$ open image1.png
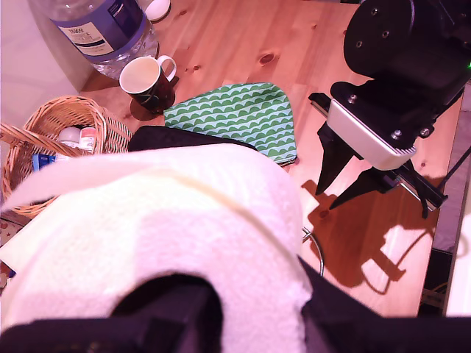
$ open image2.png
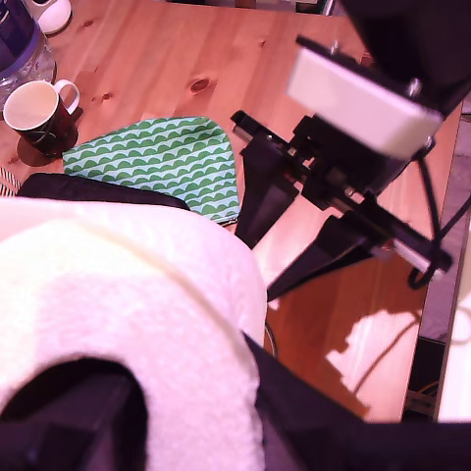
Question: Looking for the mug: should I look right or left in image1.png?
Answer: left

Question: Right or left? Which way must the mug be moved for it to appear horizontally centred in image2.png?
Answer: right

